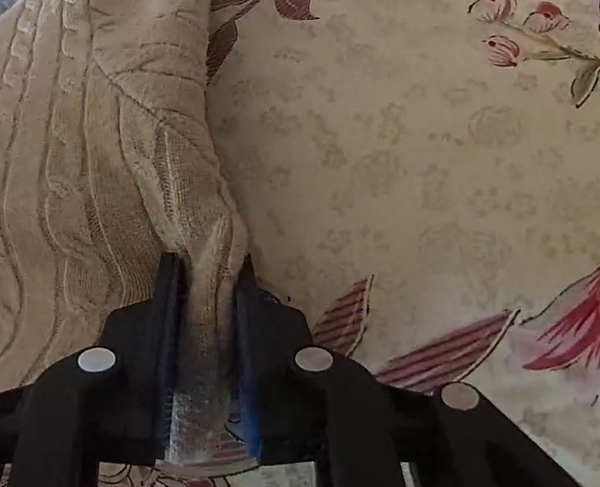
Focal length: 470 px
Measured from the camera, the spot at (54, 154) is 131mm away.
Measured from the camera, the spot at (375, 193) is 130mm away.
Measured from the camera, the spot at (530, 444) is 65mm away.
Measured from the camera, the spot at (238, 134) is 154mm away.
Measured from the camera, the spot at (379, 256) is 123mm away.
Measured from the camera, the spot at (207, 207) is 117mm away.
